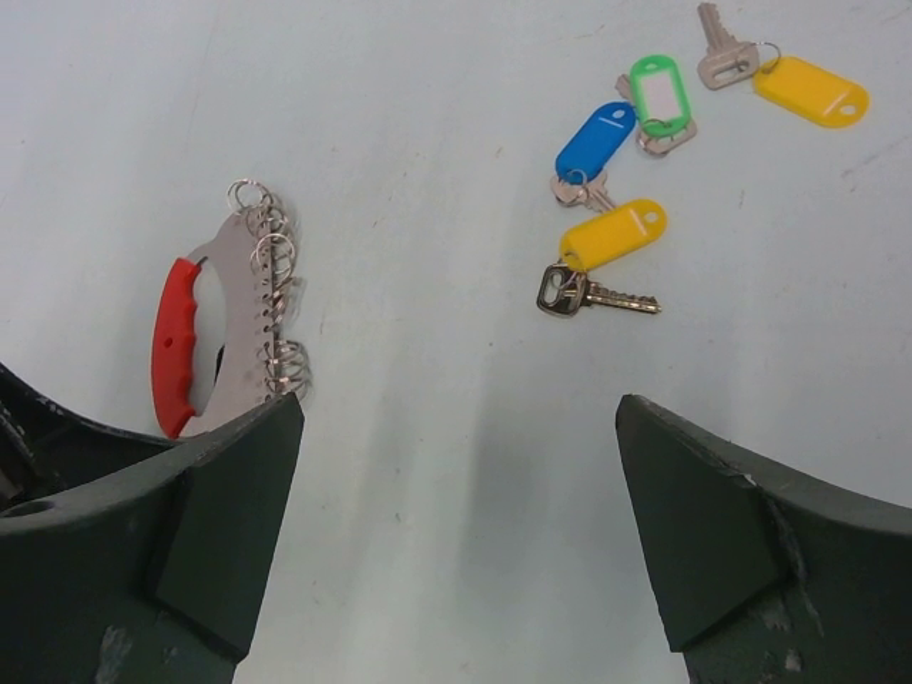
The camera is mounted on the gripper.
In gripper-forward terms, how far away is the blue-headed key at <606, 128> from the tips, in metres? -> approx. 0.169 m
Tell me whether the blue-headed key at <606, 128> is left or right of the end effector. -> right
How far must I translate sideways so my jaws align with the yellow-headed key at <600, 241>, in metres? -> right: 0.063 m
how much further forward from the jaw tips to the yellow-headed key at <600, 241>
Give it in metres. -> approx. 0.111 m
